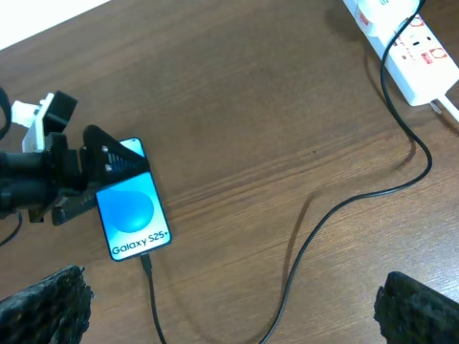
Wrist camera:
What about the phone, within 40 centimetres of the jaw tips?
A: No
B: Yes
B

